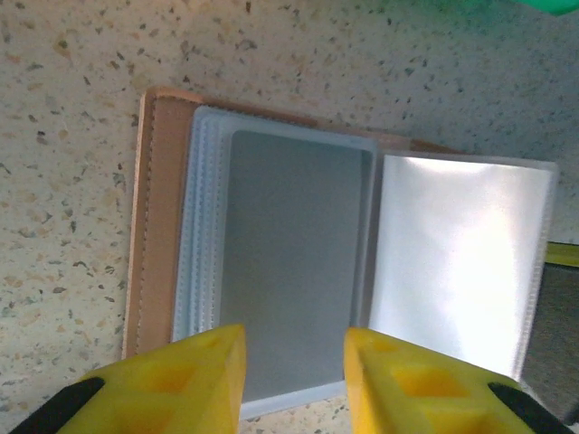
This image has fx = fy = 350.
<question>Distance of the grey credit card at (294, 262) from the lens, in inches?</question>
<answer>5.0 inches</answer>
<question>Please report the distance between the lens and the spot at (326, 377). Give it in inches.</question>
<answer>5.3 inches</answer>
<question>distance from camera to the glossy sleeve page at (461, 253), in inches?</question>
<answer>4.8 inches</answer>
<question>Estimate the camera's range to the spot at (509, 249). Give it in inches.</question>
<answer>4.5 inches</answer>
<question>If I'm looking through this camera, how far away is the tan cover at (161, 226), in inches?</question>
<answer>4.3 inches</answer>
